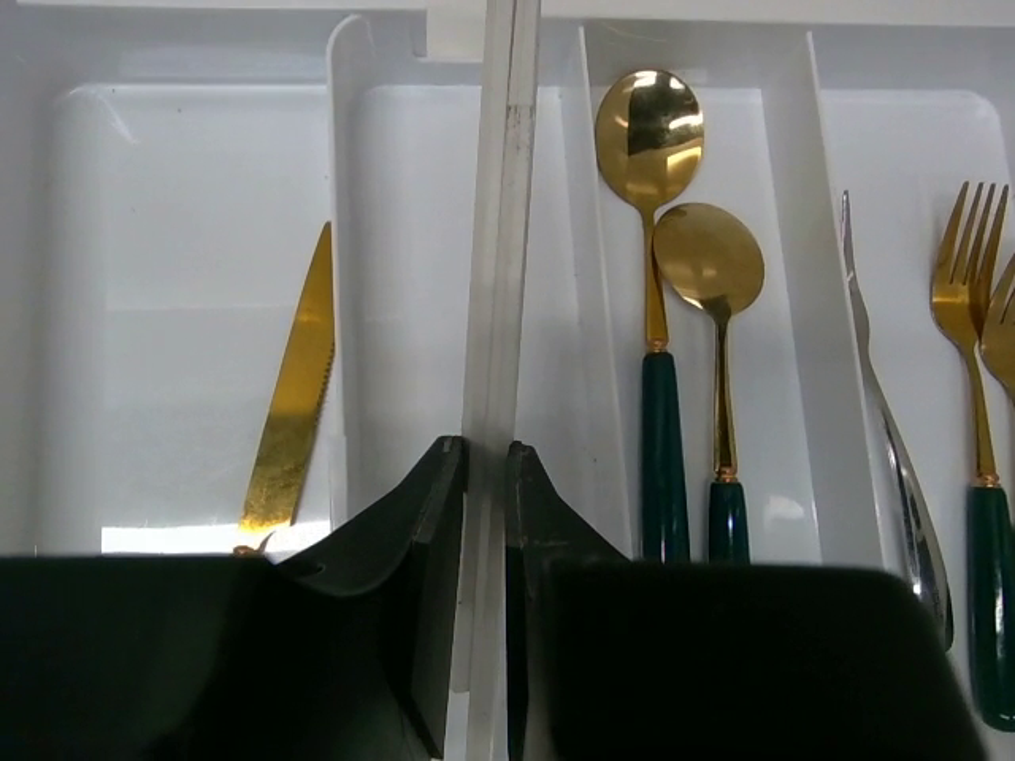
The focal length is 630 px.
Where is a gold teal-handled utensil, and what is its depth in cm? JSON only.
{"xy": [651, 126], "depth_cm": 21.2}
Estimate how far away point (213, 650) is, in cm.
3.4
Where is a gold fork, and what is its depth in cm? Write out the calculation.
Pixel: (963, 270)
Edges: (967, 183), (979, 709)
Size in pixels = √((979 − 967)² + (709 − 183)²) = 526 px
Real size ≈ 19.5 cm
Distance from the camera = focal length × real size ÷ size in pixels = 630 × 19.5 ÷ 526 = 23.4 cm
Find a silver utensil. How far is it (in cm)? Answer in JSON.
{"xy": [925, 571], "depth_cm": 21.7}
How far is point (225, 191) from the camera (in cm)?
21.5
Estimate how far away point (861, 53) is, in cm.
22.6
